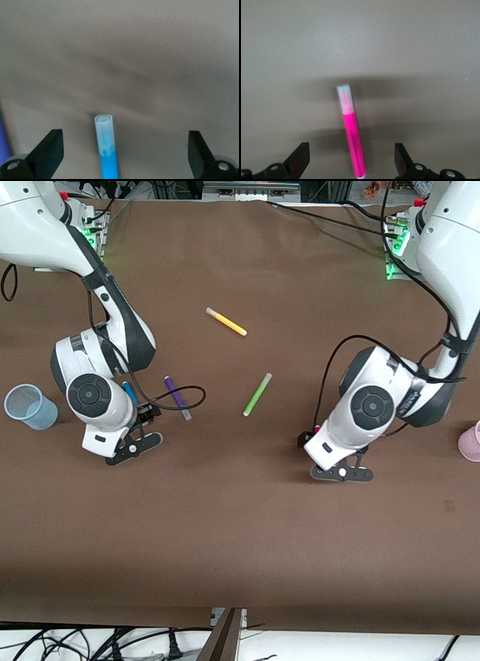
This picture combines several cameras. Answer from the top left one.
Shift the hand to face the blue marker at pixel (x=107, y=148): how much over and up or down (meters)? About 0.020m to the left and 0.025m down.
